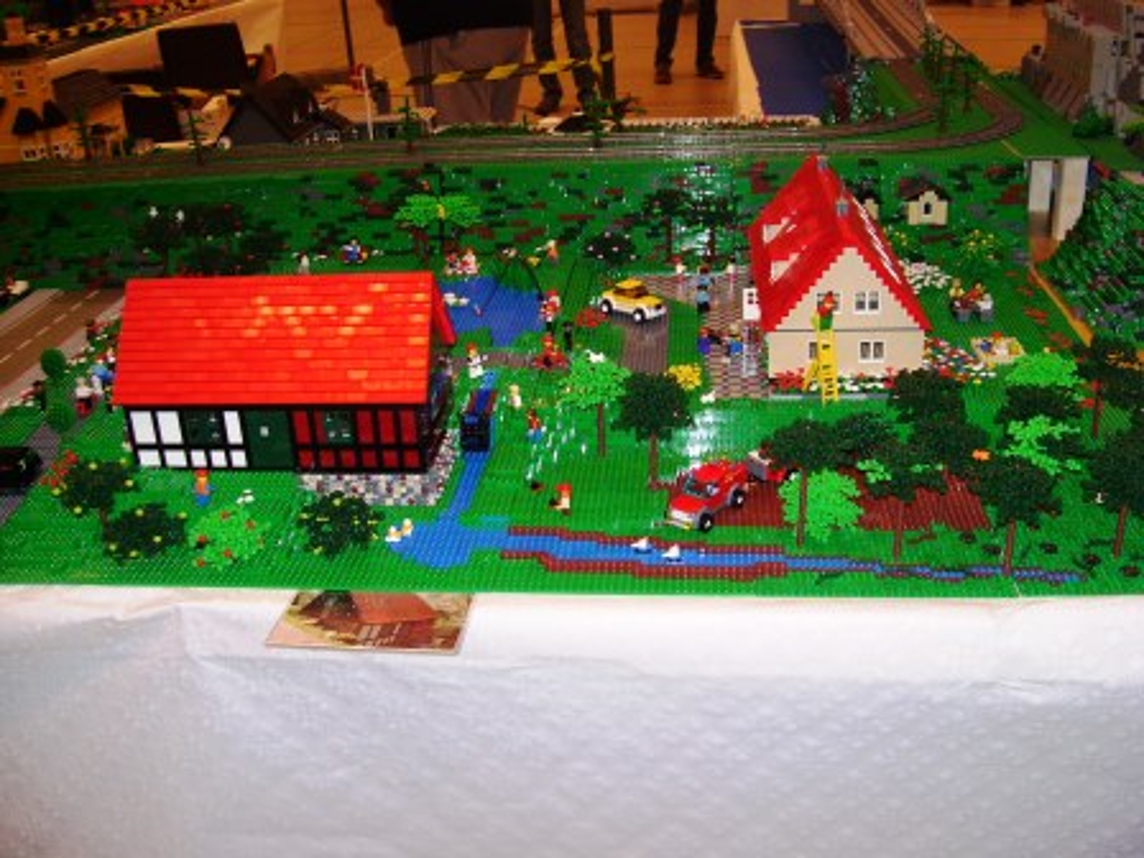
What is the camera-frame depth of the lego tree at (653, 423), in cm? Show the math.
Edges: (654, 373), (654, 486)
Real size across the view ~ 12.2 cm
Apparent size = 486 - 373 = 113 px
Focal length ~ 1190 px
Distance = focal length * real size / apparent size = 1190 * 12.2 / 113 = 128.5 cm
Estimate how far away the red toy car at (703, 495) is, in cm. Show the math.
Edges: (670, 495), (746, 495)
Real size across the view ~ 8.1 cm
Apparent size = 746 - 670 = 76 px
Distance = focal length * real size / apparent size = 1190 * 8.1 / 76 = 126.8 cm
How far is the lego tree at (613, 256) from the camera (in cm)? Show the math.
Edges: (588, 236), (628, 274)
Real size across the view ~ 8.7 cm
Apparent size = sqrt((628 - 588)**2 + (274 - 236)**2) = 55 px
Distance = focal length * real size / apparent size = 1190 * 8.7 / 55 = 188.2 cm
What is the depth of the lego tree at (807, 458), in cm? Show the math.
Edges: (771, 433), (803, 543)
Real size across the view ~ 11.3 cm
Apparent size = sqrt((803 - 771)**2 + (543 - 433)**2) = 115 px
Distance = focal length * real size / apparent size = 1190 * 11.3 / 115 = 116.9 cm
